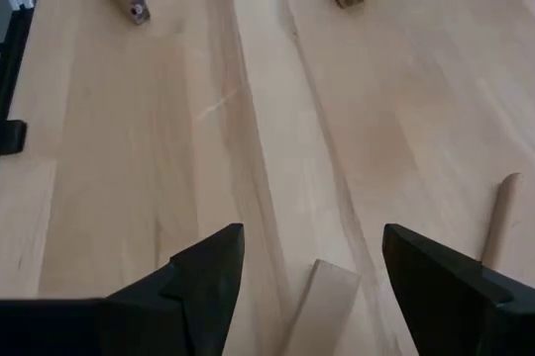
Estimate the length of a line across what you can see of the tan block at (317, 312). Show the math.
Real span ≈ 2.5 cm
Opposite edges: (299, 306), (345, 323)
Span in pixels = sqrt((345 - 299)^2 + (323 - 306)^2) = 49 px
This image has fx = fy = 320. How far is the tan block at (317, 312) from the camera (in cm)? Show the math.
Distance from the camera = focal length * real span / span in pixels = 320 * 2.5 / 49 = 16.3 cm
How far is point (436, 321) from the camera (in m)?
0.075
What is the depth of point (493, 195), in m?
0.189
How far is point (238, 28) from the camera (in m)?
0.267
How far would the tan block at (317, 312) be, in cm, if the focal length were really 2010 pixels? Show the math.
Distance from the camera = focal length * real span / span in pixels = 2010 * 2.5 / 49 = 102.6 cm
